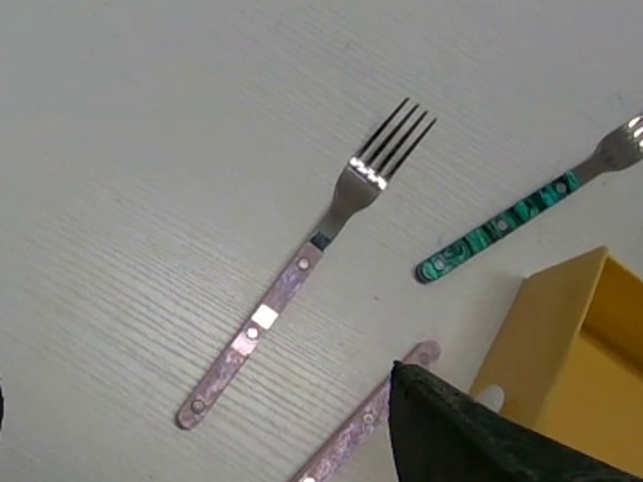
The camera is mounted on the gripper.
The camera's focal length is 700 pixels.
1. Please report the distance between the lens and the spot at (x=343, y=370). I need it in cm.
Around 37.1 cm.
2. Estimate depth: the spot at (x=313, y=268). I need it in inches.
Estimated at 15.0 in.
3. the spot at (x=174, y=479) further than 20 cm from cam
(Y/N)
Y.
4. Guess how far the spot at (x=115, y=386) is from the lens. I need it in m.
Around 0.331 m.
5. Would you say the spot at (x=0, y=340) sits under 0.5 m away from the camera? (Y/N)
Y.
